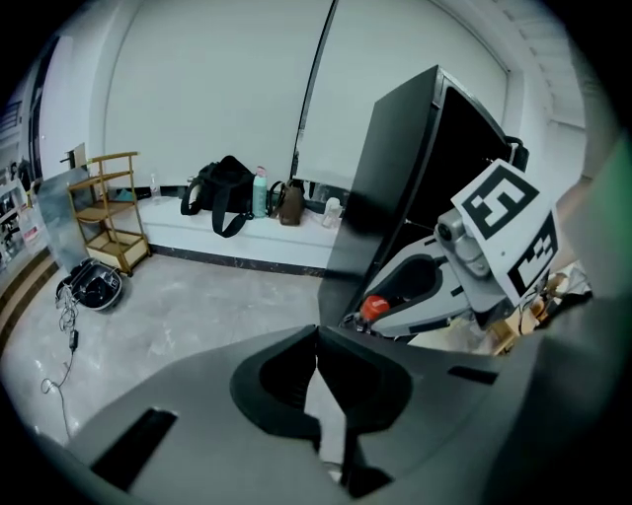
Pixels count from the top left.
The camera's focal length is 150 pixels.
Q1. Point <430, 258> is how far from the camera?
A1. 5.4 inches

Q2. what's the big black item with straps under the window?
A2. a black bag

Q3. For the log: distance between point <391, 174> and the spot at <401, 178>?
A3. 1.9 inches

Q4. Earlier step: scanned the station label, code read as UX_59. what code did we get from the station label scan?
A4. UX_59

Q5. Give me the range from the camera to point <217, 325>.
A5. 25.7 inches

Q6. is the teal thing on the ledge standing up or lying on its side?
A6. It's standing upright.

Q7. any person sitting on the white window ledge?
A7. No, nobody's sitting there.

